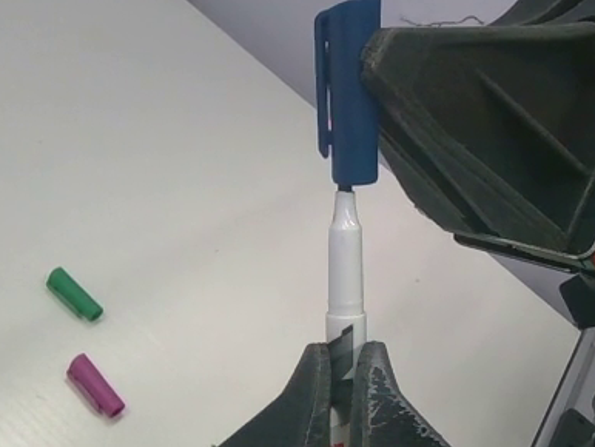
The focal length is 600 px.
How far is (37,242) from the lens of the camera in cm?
43.5

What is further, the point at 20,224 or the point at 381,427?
the point at 20,224

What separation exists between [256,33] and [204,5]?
9.8cm

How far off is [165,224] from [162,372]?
141mm

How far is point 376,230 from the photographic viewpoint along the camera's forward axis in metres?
0.61

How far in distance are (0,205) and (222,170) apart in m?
0.20

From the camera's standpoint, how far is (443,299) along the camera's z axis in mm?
574

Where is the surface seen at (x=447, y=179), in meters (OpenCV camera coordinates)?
(0.039, -0.011, 0.152)

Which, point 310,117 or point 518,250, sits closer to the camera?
point 518,250

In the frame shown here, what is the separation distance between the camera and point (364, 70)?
0.13m

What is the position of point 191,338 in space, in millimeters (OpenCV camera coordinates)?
(-72, 80, 424)

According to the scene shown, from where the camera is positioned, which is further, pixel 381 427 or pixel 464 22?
pixel 464 22

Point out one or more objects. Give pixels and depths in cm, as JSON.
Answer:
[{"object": "purple cap", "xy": [96, 386], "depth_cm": 36.2}, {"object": "green cap", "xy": [76, 293], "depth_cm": 40.5}, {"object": "white pen", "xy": [346, 265], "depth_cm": 13.9}, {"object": "blue pen cap", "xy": [349, 96], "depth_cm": 13.5}]

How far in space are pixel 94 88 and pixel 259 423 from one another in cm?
55.6

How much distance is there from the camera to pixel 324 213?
599 mm

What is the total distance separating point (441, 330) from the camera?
0.54 m

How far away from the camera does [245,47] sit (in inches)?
33.30

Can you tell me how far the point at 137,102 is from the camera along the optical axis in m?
0.61
